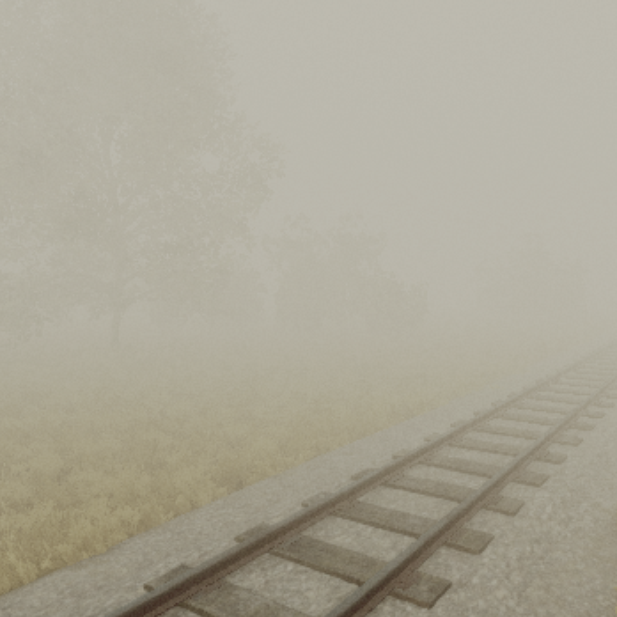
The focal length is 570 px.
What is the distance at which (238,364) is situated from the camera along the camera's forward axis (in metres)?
23.3

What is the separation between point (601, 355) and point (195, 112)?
61.7 feet

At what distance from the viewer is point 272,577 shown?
19.4ft

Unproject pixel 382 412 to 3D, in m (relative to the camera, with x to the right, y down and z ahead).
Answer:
(1.73, 2.40, 13.00)

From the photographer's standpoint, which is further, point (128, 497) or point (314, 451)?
point (314, 451)

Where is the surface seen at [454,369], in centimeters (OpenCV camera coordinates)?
(539, 225, 2036)

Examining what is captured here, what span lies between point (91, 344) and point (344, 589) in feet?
82.3

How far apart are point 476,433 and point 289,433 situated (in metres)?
3.92

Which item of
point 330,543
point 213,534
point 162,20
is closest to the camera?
point 330,543

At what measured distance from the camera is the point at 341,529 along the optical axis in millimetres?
6952

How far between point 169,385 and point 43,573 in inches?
413

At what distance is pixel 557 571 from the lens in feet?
19.8

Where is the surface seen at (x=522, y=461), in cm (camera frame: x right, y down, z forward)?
(344, 247, 886)

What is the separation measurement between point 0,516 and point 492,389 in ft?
40.6

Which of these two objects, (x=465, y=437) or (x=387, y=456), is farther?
(x=465, y=437)

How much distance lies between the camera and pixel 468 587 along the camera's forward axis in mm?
5547

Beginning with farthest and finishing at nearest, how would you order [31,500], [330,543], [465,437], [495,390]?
[495,390]
[465,437]
[31,500]
[330,543]

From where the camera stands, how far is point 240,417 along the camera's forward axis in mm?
14286

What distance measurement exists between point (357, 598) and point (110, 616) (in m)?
2.08

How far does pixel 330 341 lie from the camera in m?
28.8

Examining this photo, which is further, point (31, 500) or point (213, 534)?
point (31, 500)

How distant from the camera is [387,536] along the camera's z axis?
6719 millimetres
